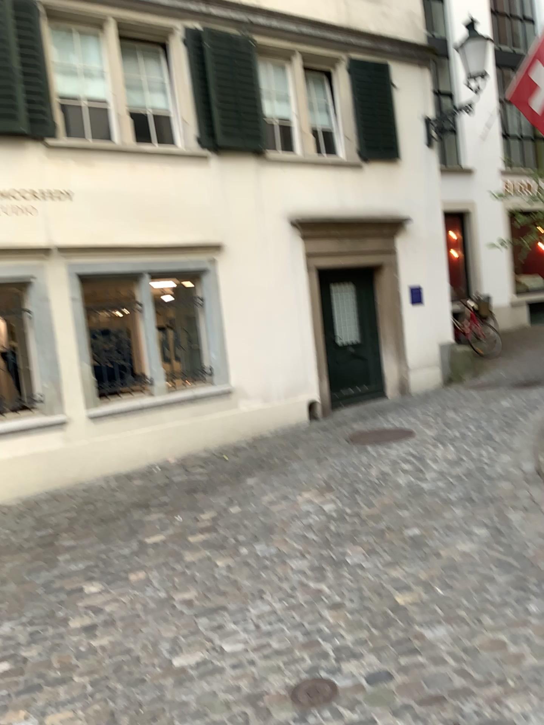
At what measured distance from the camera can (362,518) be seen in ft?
13.6

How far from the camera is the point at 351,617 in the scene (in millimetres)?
2854

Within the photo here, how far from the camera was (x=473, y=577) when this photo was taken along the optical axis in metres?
3.12

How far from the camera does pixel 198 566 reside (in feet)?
12.1

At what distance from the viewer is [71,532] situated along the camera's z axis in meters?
4.64

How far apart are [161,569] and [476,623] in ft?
6.24

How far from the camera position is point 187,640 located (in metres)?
2.84

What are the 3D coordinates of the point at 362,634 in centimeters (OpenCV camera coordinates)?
(40, 122, 270)

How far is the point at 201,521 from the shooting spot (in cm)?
453

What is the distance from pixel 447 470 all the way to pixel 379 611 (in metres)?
2.29

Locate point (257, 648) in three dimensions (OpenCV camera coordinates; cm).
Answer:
(-7, 128, 268)

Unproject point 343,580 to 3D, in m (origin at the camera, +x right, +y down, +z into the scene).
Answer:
(0.37, 1.18, 3.25)

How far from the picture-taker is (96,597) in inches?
135

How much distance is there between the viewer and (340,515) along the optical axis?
4.27m
